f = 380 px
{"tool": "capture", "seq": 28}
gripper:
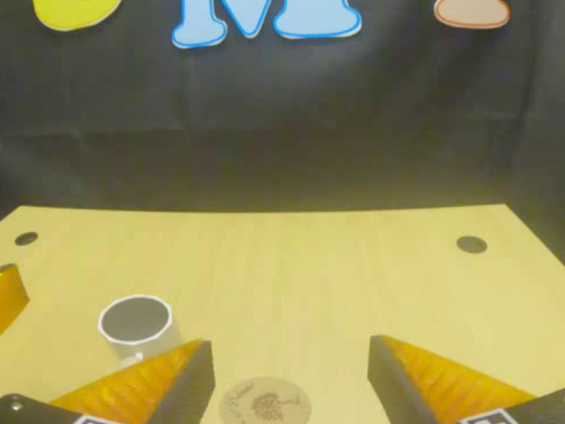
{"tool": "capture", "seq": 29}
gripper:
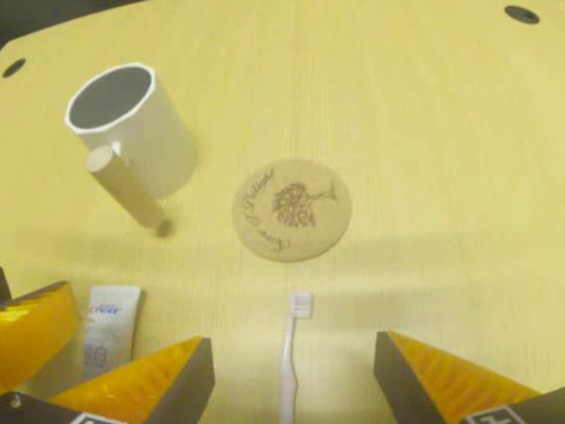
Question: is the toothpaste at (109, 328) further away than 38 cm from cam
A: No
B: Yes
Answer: A

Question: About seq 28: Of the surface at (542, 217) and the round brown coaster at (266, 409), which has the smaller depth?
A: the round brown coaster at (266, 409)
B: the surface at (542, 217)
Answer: A

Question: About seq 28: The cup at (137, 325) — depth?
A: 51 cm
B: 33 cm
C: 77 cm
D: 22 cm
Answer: B

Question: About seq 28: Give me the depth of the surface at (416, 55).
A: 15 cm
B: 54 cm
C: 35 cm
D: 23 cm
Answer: B

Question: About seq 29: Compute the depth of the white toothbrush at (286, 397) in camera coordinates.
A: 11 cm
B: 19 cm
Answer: B

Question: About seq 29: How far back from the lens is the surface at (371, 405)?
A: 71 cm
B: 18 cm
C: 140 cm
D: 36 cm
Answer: B

